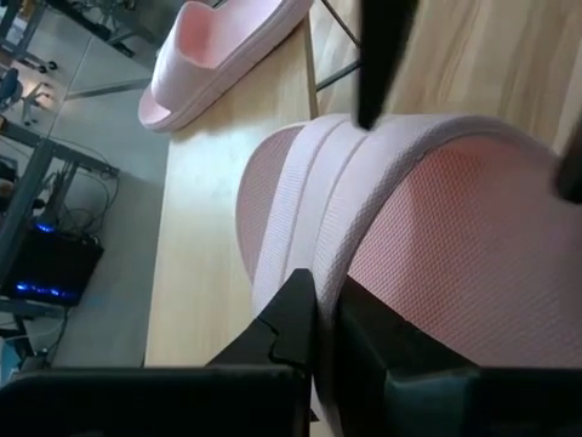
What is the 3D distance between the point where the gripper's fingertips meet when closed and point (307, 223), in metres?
0.019

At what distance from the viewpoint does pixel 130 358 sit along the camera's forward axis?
2.133 m

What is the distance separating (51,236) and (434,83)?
280.2 cm

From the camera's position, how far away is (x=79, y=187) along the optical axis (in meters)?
3.164

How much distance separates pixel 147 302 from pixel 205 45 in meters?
2.065

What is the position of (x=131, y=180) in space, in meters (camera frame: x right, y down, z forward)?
(-1.154, -0.276, 2.837)

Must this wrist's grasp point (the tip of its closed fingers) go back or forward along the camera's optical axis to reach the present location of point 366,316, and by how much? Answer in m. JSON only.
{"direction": "back", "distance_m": 0.034}

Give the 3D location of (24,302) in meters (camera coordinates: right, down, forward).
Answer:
(-2.016, 0.639, 2.937)

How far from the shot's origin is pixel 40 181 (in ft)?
8.918

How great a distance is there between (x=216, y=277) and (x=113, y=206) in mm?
2848

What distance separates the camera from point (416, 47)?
46.3 centimetres

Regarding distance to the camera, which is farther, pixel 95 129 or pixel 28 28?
pixel 28 28

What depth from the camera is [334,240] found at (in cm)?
9.0

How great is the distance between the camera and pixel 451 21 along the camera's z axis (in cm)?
44.4

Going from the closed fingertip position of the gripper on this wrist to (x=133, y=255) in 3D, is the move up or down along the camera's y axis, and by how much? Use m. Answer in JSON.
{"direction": "down", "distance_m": 0.214}

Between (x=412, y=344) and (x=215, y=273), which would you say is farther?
(x=215, y=273)

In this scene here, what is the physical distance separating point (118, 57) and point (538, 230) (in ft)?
14.817

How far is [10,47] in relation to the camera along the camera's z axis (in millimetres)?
4195

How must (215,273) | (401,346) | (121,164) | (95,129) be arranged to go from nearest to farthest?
(401,346) → (215,273) → (121,164) → (95,129)

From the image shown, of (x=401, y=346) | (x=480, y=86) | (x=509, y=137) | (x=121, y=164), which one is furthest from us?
(x=121, y=164)

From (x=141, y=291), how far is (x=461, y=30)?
7.304ft

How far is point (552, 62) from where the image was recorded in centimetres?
35.7

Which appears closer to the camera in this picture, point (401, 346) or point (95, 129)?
point (401, 346)

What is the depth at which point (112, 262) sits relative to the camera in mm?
2621

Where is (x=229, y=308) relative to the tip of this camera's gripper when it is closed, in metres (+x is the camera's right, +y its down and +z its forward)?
(-0.057, 0.050, 0.195)

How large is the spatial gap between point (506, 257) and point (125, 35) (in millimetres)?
4046

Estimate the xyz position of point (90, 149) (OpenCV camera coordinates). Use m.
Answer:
(-1.834, -0.625, 3.571)
